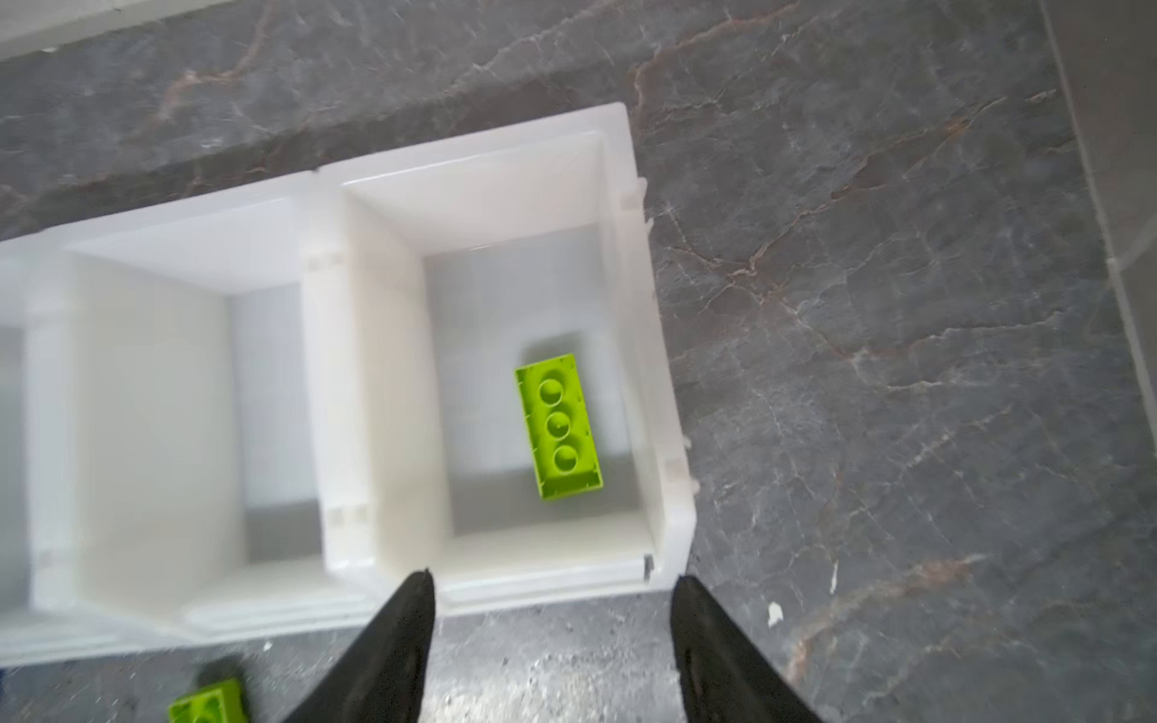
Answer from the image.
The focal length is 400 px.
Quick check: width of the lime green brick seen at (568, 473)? 3.1 cm
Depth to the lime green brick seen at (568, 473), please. 20.0 cm
